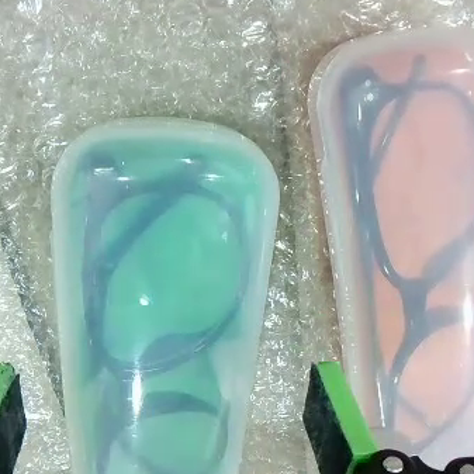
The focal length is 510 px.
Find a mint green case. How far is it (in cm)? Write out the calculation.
Location: (165, 324)
Opposite edges: (58, 336), (259, 336)
Apparent size = 259 - 58 = 201 px
True size ~ 6.4 cm
Depth = focal length * true size / apparent size = 510 * 6.4 / 201 = 16.2 cm
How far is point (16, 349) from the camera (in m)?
0.17
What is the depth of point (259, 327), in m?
0.17
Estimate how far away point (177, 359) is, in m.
0.15
